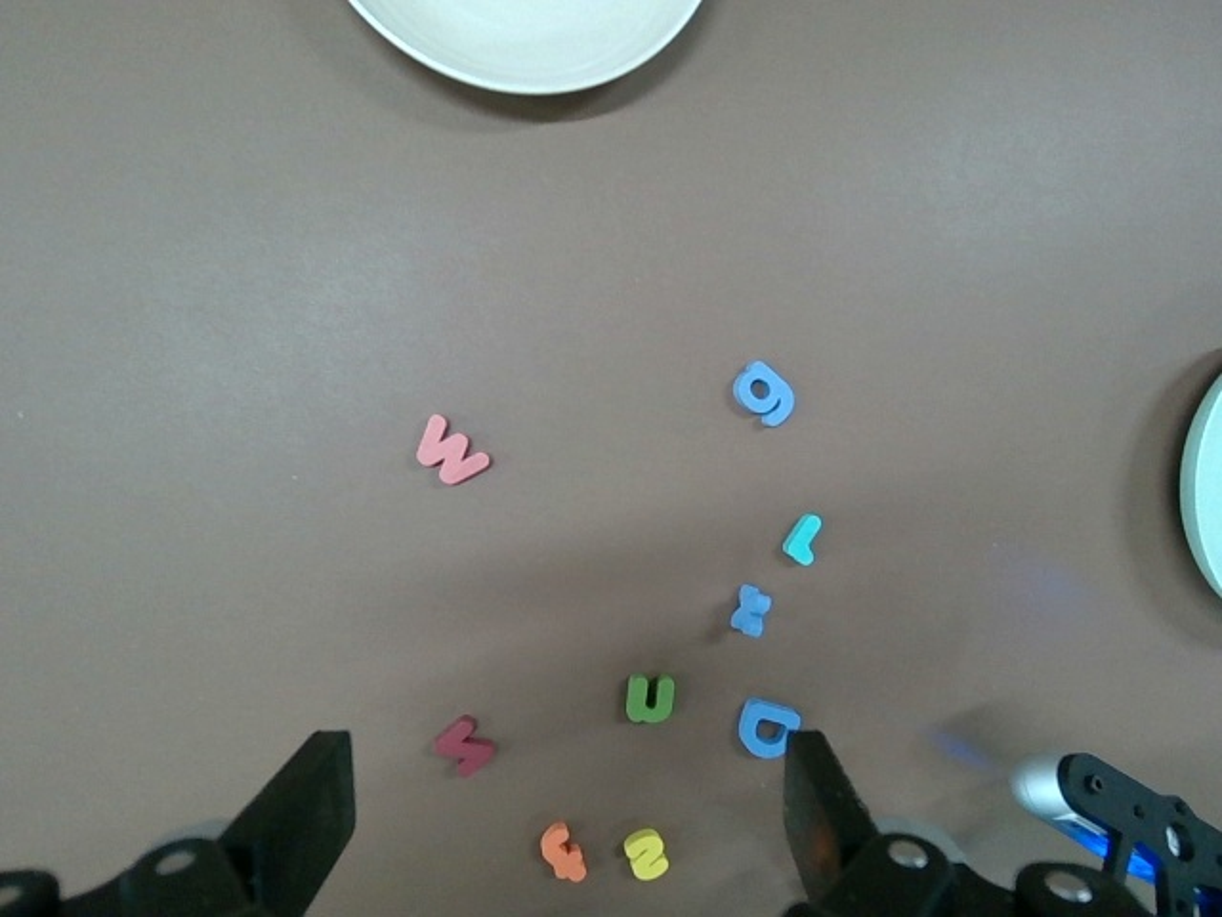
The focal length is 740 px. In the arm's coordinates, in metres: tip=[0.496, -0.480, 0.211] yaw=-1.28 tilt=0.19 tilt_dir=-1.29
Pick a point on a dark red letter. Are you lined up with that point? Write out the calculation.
Dark red letter: at (464, 744)
Spot straight below the gripper: (516, 551)
Error right in the picture ≈ -0.030 m
Error up in the picture ≈ -0.096 m
Picture right, in the arm's axes = (cos(yaw), sin(yaw)) = (cos(-1.28), sin(-1.28)) = (0.287, -0.958)
Picture up, in the arm's axes = (-sin(yaw), cos(yaw)) = (0.958, 0.287)
Move = error right * picture right + error up * picture up = -0.030 * (0.287, -0.958) + (-0.096) * (0.958, 0.287) = (-0.101, 0.001) m
Target = tip + move = (0.496, -0.480) + (-0.101, 0.001) = (0.395, -0.479) m
Length of the move = sqrt((-0.101)^2 + 0.001^2) = 0.101 m
Lined up (within 0.02 m)? 0.101 >= 0.02, so no
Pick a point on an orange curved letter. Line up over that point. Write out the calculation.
Orange curved letter: at (562, 849)
Spot straight below the gripper: (516, 551)
Error right in the picture ≈ 0.018 m
Error up in the picture ≈ -0.158 m
Picture right, in the arm's axes = (cos(yaw), sin(yaw)) = (cos(-1.28), sin(-1.28)) = (0.287, -0.958)
Picture up, in the arm's axes = (-sin(yaw), cos(yaw)) = (0.958, 0.287)
Move = error right * picture right + error up * picture up = 0.018 * (0.287, -0.958) + (-0.158) * (0.958, 0.287) = (-0.146, -0.063) m
Target = tip + move = (0.496, -0.480) + (-0.146, -0.063) = (0.350, -0.543) m
Length of the move = sqrt((-0.146)^2 + (-0.063)^2) = 0.159 m
Lined up to begin with (within 0.02 m)? 0.159 >= 0.02, so no
